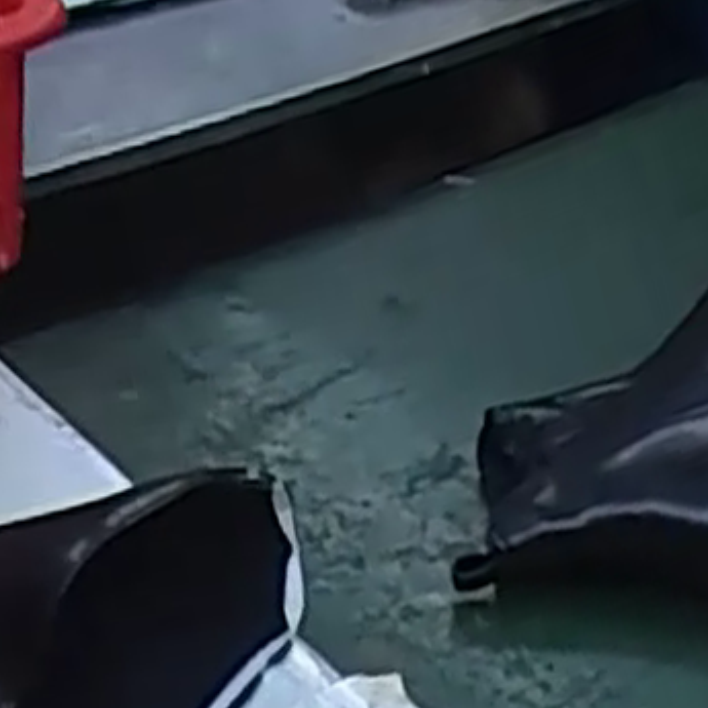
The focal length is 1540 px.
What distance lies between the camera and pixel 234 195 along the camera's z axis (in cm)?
103.6

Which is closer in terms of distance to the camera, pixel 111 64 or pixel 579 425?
pixel 579 425

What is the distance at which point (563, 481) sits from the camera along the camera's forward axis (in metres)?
0.665

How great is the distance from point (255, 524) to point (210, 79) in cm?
54.0

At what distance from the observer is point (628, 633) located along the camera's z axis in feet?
2.058

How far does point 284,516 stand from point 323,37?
1.789 feet

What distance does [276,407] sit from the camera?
777 mm

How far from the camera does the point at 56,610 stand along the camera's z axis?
51.1 centimetres

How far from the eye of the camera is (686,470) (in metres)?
0.651

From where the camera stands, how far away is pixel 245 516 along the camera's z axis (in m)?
0.566

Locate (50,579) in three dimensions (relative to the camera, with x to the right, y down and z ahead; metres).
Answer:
(-0.100, 0.075, 0.517)

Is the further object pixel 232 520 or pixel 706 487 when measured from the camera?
pixel 706 487

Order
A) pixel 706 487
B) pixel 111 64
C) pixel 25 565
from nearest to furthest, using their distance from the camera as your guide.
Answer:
1. pixel 25 565
2. pixel 706 487
3. pixel 111 64

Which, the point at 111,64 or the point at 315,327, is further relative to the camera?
the point at 111,64

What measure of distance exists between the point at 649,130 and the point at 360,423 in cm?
37.1

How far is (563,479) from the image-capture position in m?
0.665

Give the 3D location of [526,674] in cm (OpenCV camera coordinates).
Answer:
(7.0, 13.1, 62.1)

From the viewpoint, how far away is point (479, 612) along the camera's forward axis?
0.652m

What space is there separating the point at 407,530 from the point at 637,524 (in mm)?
111

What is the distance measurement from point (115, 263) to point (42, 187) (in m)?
0.096

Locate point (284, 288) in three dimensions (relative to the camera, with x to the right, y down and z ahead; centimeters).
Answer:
(-3.8, -3.6, 86.3)

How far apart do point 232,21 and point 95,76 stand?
121 millimetres

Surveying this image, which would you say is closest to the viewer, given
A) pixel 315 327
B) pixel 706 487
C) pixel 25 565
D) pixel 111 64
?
pixel 25 565
